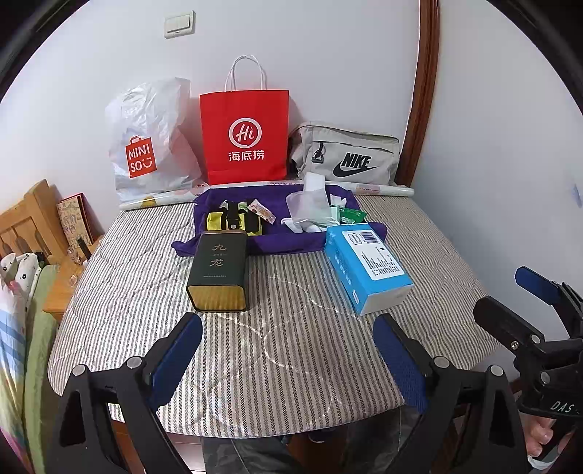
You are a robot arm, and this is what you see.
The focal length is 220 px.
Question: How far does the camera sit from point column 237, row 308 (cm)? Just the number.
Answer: 30.8

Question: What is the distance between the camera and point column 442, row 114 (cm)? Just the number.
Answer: 51.6

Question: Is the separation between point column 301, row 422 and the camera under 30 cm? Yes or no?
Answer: Yes.

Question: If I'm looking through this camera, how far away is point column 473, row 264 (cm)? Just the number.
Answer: 51.5

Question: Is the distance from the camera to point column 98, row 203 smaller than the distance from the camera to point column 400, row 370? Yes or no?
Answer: No.

